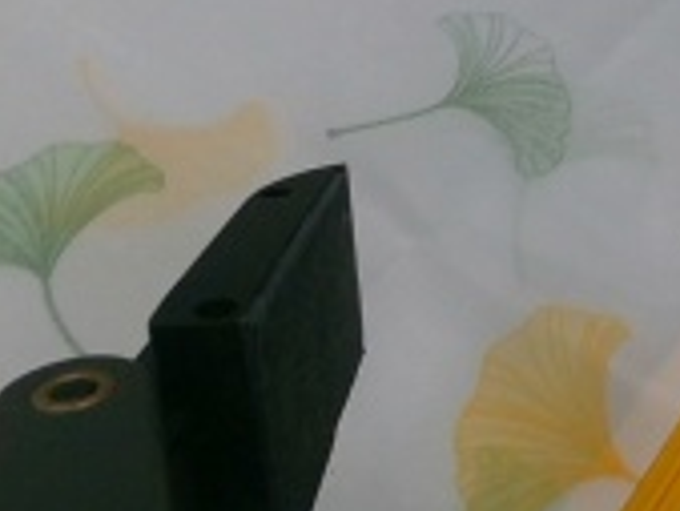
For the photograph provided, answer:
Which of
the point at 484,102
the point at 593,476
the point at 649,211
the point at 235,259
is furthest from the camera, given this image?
the point at 484,102

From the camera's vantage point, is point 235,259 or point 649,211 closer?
point 235,259

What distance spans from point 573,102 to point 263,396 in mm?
158

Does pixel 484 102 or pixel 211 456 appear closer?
pixel 211 456

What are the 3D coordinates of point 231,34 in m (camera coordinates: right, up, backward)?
(-0.027, 0.058, -0.241)

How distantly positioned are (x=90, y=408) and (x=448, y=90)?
0.161m

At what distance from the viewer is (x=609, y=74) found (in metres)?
0.218

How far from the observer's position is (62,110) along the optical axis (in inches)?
9.04

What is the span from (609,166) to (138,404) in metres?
0.152

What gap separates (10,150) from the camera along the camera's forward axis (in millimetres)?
224

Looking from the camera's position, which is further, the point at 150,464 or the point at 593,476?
the point at 593,476

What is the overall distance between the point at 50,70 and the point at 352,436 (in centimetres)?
12.9

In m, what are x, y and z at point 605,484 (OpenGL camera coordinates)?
(0.050, -0.043, -0.159)

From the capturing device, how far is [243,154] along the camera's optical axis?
0.215m

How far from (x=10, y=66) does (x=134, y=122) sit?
0.131 feet

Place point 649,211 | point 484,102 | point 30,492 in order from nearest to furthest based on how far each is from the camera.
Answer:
point 30,492
point 649,211
point 484,102

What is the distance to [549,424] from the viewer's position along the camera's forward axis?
0.547 feet

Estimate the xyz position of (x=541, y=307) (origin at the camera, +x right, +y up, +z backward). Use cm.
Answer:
(4.3, -1.1, -18.1)

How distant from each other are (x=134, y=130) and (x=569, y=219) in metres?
0.106

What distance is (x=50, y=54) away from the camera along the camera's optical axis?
0.796 ft

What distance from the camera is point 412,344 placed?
181mm

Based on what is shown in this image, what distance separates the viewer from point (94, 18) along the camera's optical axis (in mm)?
249

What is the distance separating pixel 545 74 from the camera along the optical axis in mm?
221
